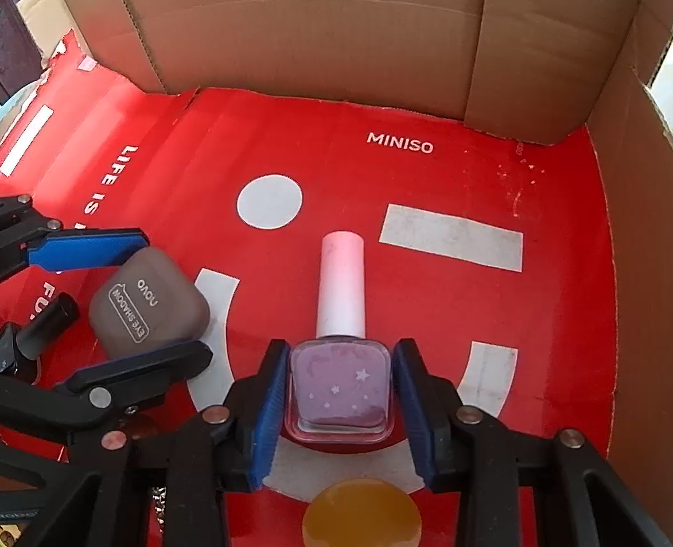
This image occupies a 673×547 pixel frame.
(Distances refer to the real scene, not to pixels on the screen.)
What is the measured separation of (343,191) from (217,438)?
124 millimetres

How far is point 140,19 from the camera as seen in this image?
0.157 meters

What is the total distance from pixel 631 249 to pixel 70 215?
0.956ft

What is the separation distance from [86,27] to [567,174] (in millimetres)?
332

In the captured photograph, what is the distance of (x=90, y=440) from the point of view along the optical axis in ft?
0.237

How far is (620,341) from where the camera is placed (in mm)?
91

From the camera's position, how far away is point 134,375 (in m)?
0.097

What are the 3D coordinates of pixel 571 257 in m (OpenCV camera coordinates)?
(0.102, -0.006, 0.129)

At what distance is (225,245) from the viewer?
0.155 metres

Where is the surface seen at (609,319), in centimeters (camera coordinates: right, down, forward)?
(9.9, 1.8, 9.9)

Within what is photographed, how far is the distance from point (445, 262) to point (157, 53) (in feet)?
0.741

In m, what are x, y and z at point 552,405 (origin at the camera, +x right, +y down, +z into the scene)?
(0.081, 0.050, 0.107)

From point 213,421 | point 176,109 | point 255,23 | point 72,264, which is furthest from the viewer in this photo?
point 176,109

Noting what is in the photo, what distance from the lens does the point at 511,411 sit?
11.4 cm

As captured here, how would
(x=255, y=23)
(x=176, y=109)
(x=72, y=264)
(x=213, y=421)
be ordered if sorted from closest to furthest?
(x=213, y=421)
(x=72, y=264)
(x=255, y=23)
(x=176, y=109)

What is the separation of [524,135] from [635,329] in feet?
0.403

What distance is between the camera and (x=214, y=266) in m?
0.150

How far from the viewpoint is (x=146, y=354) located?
0.105m

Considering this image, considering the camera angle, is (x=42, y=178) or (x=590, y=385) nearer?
(x=590, y=385)

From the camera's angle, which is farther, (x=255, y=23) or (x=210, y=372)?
(x=255, y=23)

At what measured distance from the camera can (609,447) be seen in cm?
7.7

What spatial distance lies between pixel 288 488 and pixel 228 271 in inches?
3.65

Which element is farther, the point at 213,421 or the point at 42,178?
the point at 42,178
